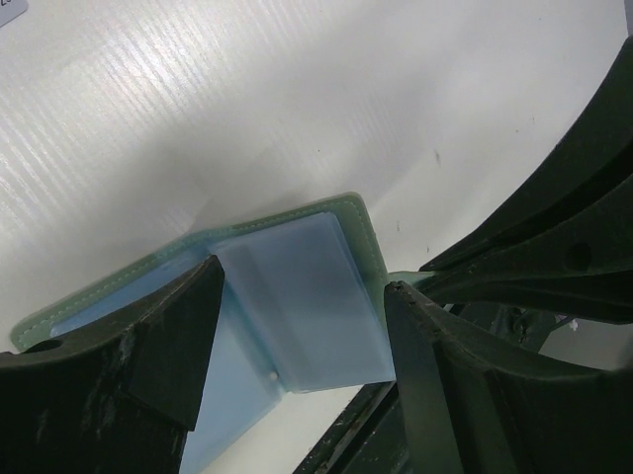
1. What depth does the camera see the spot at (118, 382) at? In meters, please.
0.074 meters
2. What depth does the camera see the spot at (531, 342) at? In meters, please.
0.379 meters
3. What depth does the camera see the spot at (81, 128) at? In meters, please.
0.150 meters
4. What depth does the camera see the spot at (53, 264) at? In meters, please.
0.149 meters
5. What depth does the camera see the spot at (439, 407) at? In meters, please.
0.084 meters
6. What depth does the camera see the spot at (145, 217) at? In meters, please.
0.166 meters
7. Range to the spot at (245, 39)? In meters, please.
0.186 meters
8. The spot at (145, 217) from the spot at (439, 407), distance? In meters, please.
0.139 meters
